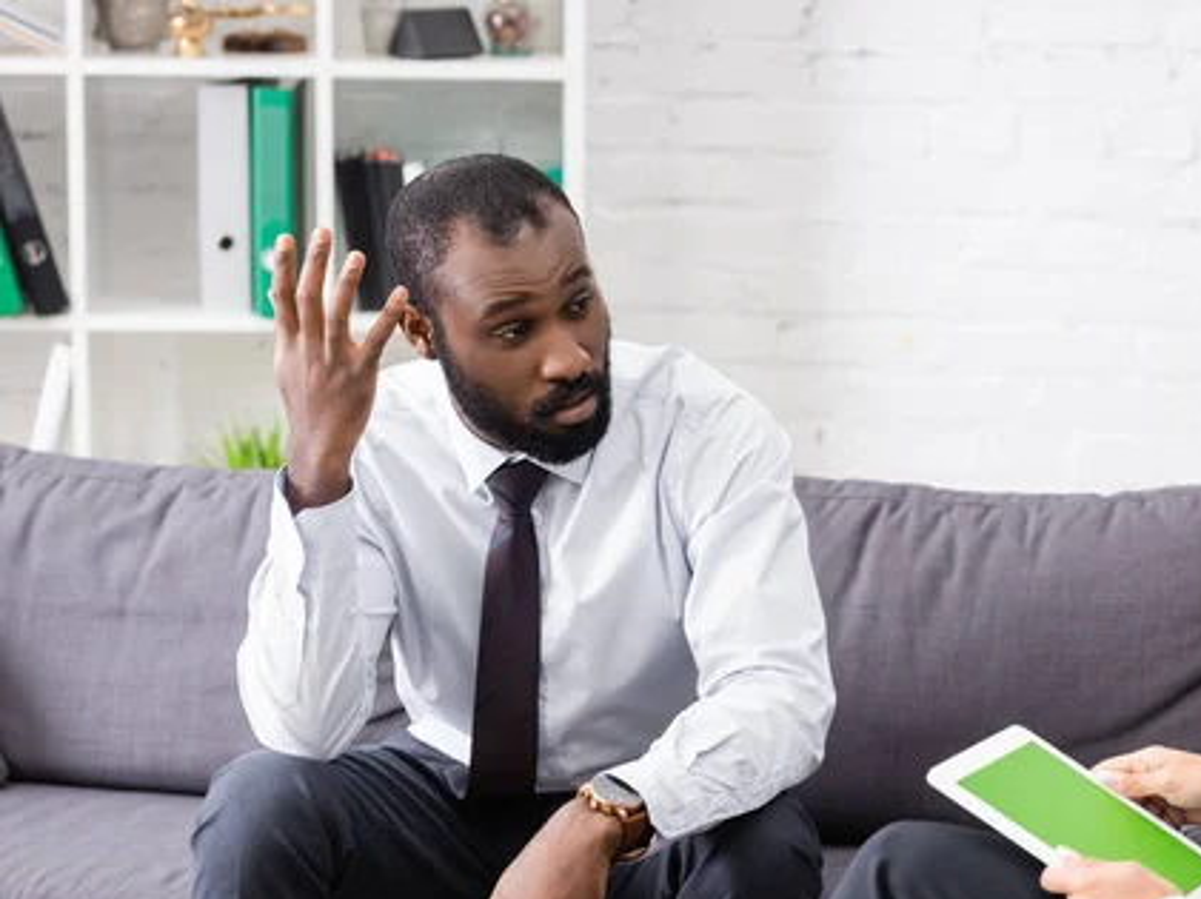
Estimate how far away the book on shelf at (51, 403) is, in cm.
349.8
